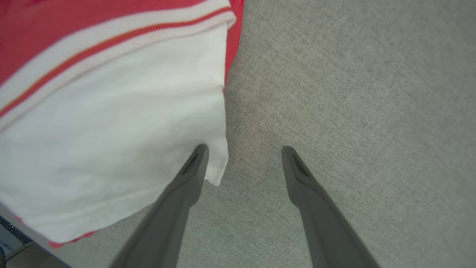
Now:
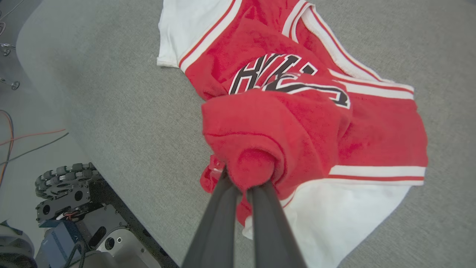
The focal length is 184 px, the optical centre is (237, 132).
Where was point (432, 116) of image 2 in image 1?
[364, 116]
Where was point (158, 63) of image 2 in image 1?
out of view
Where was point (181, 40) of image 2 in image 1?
out of view
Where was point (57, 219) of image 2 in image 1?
out of view
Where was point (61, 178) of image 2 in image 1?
out of view
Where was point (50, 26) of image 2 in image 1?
out of view
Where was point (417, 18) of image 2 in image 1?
out of view
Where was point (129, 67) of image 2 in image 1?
out of view
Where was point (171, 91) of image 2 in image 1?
out of view
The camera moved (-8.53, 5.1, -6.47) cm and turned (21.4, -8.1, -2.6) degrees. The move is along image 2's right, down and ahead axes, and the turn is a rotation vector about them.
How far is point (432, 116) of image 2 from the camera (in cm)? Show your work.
Same point in image 1: (364, 116)
Lens distortion: too large to triangulate
Depth ~ 16.6 cm
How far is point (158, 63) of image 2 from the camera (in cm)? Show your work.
Same point in image 1: out of view, so can't triangulate
Depth ~ 23.3 cm
